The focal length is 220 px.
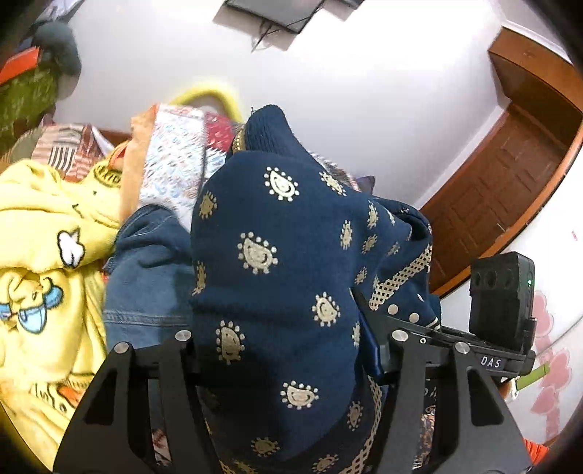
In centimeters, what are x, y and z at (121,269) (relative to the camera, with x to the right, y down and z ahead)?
(-19.1, 3.9, 19.8)

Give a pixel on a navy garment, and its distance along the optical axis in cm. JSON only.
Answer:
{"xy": [277, 263], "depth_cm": 7.6}

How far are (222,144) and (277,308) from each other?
1.261 feet

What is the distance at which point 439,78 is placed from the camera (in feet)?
3.215

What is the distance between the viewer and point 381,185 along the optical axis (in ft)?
5.668

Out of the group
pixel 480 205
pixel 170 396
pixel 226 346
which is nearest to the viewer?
pixel 170 396

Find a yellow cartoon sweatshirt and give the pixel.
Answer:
[47,237]

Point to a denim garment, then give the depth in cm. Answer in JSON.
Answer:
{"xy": [146, 277], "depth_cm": 20.5}

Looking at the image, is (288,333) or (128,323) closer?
(288,333)

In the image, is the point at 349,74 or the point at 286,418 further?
the point at 349,74

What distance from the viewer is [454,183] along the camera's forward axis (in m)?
1.674

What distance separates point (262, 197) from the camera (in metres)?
0.078

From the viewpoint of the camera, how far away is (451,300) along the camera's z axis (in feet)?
3.679

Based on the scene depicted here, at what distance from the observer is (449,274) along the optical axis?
1.615 metres

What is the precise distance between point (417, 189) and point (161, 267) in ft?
7.152

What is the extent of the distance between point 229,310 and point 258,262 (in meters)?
0.019

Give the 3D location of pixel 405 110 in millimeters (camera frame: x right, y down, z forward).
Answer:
(768, -840, 1182)

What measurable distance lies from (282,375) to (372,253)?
0.257ft

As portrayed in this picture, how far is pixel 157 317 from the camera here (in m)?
0.199

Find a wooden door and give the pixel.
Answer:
(510, 175)

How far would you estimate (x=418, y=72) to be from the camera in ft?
3.120
